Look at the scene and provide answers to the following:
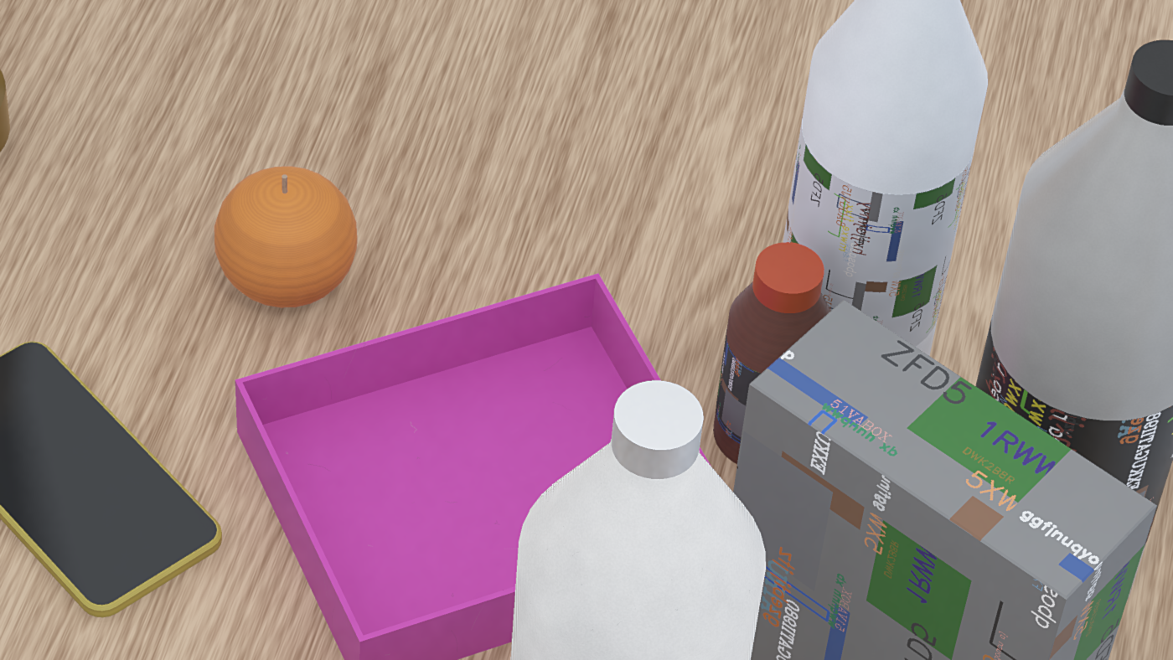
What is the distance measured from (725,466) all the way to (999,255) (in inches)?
7.66

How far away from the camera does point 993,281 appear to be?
60.72 inches

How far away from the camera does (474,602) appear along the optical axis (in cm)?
135.5

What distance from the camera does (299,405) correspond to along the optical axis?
145.6 cm

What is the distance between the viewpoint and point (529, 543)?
1.12m

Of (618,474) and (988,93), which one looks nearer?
(618,474)

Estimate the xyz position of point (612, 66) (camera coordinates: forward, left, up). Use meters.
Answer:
(1.624, -0.013, 0.134)

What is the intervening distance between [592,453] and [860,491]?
26.4 cm

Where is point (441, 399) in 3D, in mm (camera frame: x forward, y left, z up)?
(1471, 67, -32)

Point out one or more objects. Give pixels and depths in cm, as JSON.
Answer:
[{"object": "phone", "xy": [90, 489], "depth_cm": 141.9}]

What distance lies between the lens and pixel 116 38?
161.7 centimetres

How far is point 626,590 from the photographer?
3.590 feet

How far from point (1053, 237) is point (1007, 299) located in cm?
5.4

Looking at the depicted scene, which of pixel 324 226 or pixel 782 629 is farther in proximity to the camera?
pixel 324 226

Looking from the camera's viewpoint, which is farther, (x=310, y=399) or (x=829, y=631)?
(x=310, y=399)

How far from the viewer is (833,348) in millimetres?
1234

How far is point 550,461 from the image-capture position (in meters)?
1.45

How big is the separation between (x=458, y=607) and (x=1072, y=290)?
299 millimetres
